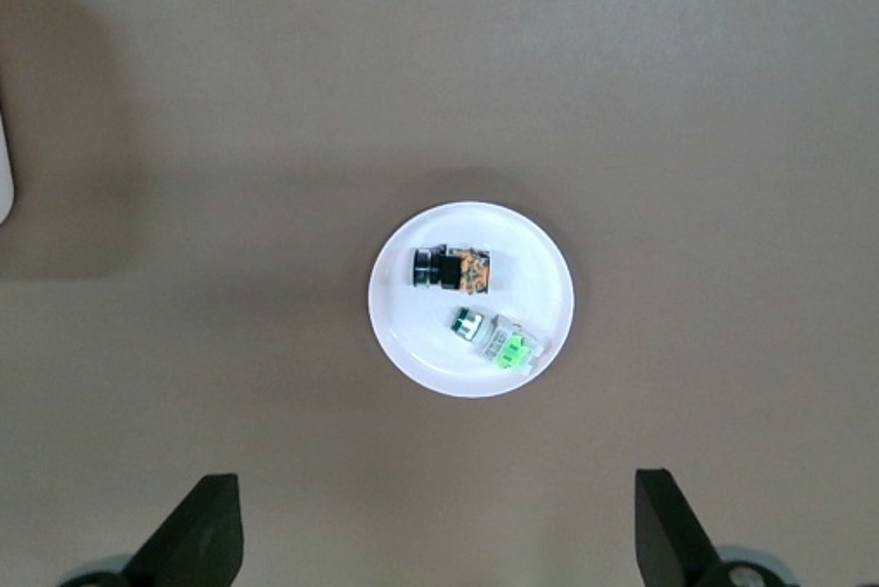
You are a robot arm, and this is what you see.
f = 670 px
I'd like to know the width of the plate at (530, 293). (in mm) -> Approx. 183 millimeters
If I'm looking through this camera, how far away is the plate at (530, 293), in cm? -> Approx. 60.5 centimeters
